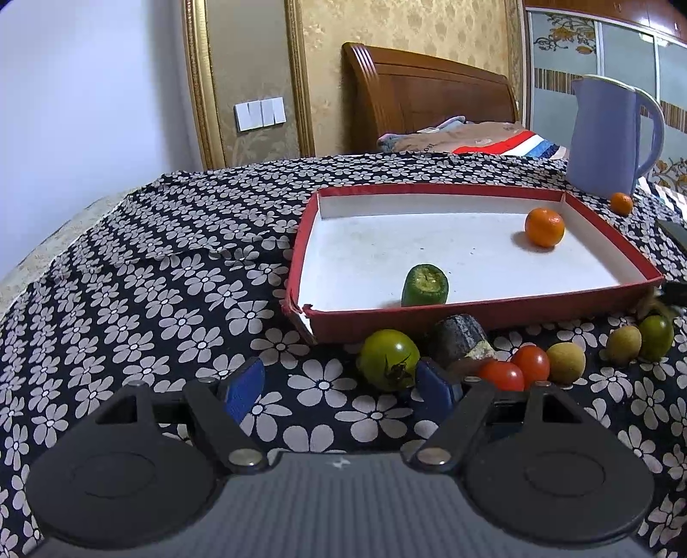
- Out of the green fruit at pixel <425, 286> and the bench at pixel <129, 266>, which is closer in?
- The green fruit is in front.
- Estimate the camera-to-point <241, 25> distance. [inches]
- It's 28.1in away.
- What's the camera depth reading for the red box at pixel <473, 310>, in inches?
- 7.0in or so.
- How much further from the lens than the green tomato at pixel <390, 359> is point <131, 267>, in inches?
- 5.8in more distance.
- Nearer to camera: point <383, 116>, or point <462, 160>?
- Point <462, 160> is nearer the lens.
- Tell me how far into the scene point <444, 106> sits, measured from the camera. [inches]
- Estimated at 55.5in.
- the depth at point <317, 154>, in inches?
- The camera is 45.4in from point <317, 154>.
